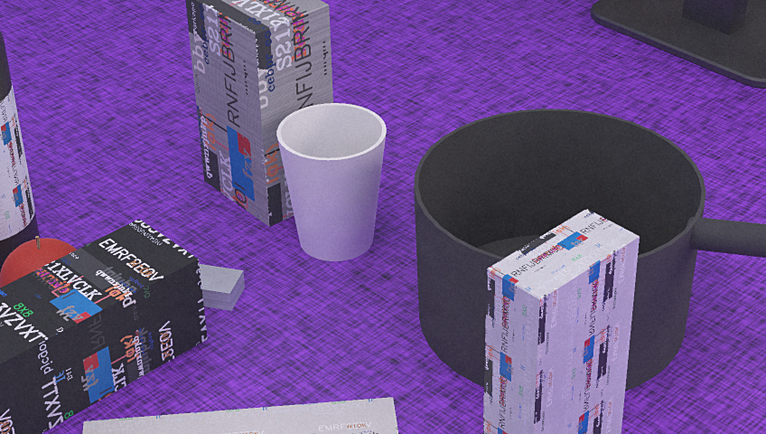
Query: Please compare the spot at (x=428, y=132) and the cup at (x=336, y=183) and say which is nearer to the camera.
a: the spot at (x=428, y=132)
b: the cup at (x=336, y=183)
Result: b
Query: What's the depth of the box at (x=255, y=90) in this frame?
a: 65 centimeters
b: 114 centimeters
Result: b
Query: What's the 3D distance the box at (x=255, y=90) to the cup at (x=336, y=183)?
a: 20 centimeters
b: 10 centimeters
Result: b
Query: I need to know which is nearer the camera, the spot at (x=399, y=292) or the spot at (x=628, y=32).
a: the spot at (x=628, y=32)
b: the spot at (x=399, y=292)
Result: b
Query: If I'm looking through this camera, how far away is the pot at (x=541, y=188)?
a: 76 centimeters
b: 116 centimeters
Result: b
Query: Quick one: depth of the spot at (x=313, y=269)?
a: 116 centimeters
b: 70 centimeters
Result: a
